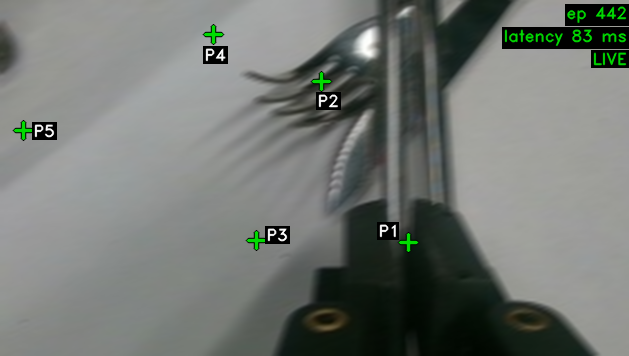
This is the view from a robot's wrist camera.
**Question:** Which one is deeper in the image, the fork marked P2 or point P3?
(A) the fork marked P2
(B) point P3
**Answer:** A

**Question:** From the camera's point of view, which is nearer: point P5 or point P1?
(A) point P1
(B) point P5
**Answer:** A

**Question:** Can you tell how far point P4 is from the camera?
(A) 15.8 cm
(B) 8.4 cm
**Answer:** A

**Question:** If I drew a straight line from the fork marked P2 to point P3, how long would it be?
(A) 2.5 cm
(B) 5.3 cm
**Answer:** B

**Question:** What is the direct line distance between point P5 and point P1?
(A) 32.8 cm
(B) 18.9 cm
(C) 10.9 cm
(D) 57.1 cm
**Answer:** C

